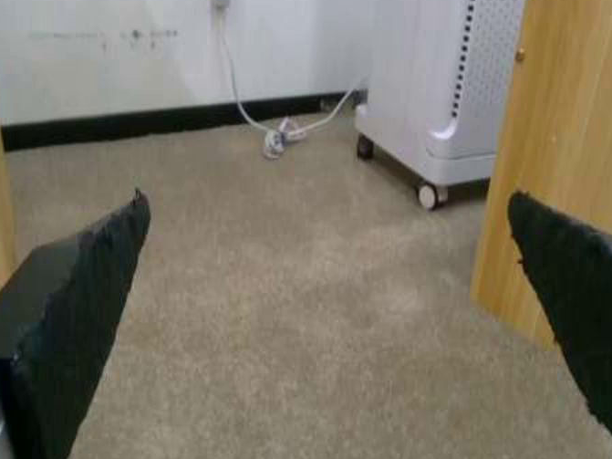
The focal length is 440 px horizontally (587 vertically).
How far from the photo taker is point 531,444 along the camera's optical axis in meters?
0.52

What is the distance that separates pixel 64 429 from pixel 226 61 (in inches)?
46.39

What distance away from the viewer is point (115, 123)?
1.09 m

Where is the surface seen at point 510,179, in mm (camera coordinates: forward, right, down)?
(622, 286, -53)

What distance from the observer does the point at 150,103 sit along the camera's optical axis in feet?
3.70

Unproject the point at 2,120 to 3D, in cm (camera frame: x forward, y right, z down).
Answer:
(98.9, -69.7, -18.7)

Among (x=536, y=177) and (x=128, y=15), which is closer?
(x=536, y=177)

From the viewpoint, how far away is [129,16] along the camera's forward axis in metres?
1.04

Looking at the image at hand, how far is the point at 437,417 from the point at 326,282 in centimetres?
24.2

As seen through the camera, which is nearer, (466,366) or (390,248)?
(466,366)

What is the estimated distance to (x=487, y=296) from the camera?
0.68m

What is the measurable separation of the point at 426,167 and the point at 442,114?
90 mm

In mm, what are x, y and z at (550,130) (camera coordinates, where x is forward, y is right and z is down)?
(569, 314, -95)

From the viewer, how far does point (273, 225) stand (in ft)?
2.74

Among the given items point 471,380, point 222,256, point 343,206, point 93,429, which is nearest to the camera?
point 93,429

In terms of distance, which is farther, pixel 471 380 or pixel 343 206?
pixel 343 206

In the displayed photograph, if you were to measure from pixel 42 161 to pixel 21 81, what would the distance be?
0.515ft

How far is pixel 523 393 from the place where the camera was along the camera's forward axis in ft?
1.88

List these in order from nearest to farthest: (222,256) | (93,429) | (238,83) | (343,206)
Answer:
(93,429) < (222,256) < (343,206) < (238,83)

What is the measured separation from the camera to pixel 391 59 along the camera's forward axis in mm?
959

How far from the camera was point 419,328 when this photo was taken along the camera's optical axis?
651mm

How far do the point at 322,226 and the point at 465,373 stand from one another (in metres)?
0.35

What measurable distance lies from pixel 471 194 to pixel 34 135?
3.351ft
